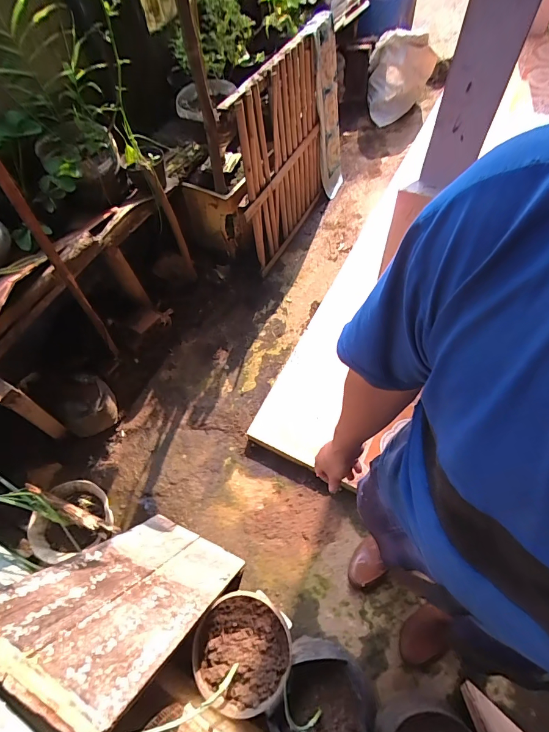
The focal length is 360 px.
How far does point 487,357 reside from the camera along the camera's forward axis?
228 mm

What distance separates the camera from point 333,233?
6.394 ft

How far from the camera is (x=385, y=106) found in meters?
2.048

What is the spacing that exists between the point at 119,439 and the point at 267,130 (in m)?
1.393

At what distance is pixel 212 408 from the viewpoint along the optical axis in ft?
5.025

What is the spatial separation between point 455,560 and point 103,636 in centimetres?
69.0

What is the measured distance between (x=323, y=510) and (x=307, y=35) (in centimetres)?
173.7

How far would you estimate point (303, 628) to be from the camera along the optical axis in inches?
44.32

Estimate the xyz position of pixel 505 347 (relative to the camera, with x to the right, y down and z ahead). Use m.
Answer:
(0.137, -0.011, 0.217)

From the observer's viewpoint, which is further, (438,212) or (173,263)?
(173,263)

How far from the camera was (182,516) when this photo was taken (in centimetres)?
132.0

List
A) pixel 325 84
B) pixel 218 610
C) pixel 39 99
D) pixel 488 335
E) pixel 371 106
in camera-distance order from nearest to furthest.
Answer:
pixel 488 335 < pixel 218 610 < pixel 39 99 < pixel 325 84 < pixel 371 106

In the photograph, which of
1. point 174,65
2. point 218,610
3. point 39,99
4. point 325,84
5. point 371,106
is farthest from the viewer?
point 371,106

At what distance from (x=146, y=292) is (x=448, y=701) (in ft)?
5.840

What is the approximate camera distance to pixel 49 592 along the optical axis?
0.757m

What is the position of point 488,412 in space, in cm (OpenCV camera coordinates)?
(13.7, 3.0, 23.6)

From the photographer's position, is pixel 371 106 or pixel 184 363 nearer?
pixel 184 363

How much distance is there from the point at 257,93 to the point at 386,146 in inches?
45.79

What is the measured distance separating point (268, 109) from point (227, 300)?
2.645 ft

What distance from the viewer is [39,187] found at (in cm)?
119.7

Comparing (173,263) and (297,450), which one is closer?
(297,450)

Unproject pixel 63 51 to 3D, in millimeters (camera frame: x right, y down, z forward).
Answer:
(-628, -933, 1062)

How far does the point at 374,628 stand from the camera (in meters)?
1.129
